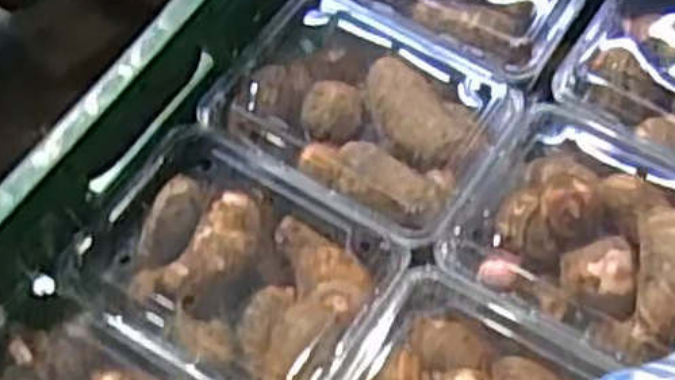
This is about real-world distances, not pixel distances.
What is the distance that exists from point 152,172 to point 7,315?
0.385ft

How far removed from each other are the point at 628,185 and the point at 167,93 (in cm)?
28.7

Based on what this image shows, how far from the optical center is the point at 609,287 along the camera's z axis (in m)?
0.56

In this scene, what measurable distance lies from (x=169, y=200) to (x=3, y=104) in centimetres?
112.3

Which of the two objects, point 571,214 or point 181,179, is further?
point 181,179

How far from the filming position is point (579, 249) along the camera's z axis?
1.889ft

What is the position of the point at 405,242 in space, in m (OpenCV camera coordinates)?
(0.040, 0.031, 0.584)

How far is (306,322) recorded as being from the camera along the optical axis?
558 mm

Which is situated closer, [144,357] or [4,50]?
[144,357]

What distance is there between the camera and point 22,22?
5.791 feet

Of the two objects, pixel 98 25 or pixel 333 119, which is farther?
pixel 98 25

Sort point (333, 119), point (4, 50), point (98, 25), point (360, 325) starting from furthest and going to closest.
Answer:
1. point (4, 50)
2. point (98, 25)
3. point (333, 119)
4. point (360, 325)

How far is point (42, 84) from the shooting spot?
1.59m

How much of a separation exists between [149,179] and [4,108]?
43.57 inches

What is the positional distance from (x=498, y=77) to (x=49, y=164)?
0.916 ft

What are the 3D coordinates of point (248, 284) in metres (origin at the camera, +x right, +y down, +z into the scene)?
(-0.054, 0.058, 0.613)

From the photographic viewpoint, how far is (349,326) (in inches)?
22.19

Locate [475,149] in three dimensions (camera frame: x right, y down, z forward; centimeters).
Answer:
(8.8, -2.6, 62.5)

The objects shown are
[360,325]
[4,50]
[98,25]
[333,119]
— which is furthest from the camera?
[4,50]

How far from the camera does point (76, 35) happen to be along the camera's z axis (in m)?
1.61

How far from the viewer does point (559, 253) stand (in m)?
0.59

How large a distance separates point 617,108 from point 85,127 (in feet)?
1.06

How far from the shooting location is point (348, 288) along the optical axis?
1.923 feet
